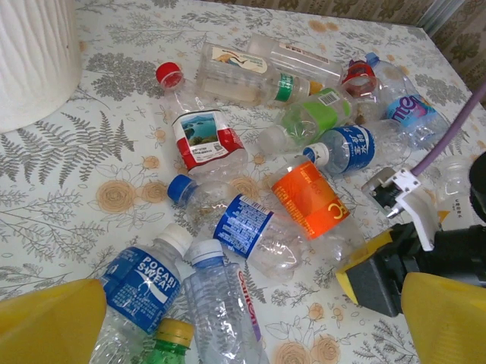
required vertical fingertip shift to the green bottle located at [171, 341], wrist frame: Down by 145 millimetres
the green bottle located at [171, 341] distance along gripper axis: 85 millimetres
the Pocari Sweat bottle located at [140, 288] left-right relation to gripper: Left
the green bottle located at [171, 341] left or right of hand: Left
